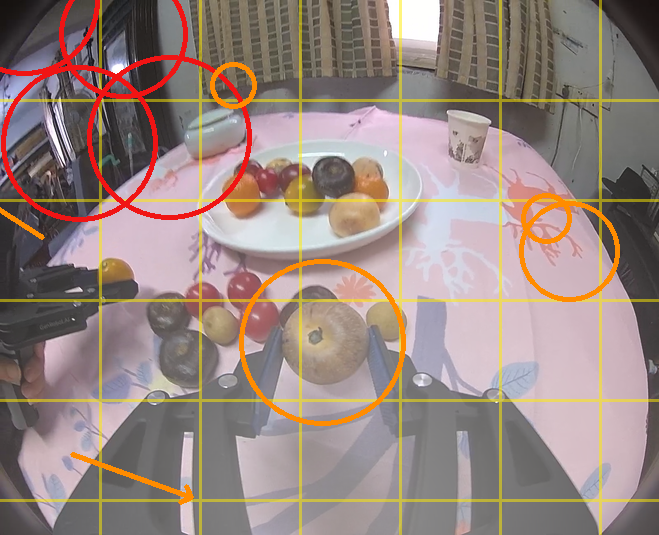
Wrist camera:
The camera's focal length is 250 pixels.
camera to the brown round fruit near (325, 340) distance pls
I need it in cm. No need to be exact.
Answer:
~10 cm
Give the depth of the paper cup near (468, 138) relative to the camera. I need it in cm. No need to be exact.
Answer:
~29 cm
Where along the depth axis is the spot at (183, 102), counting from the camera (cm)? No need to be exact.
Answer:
~106 cm
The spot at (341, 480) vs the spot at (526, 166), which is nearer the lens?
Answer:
the spot at (341, 480)
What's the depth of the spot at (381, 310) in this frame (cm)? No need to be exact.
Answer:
~16 cm
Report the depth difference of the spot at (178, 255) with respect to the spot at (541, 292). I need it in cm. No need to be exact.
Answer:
~9 cm
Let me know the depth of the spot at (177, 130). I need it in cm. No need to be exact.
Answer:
~120 cm
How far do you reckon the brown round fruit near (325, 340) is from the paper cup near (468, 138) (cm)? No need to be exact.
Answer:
~35 cm
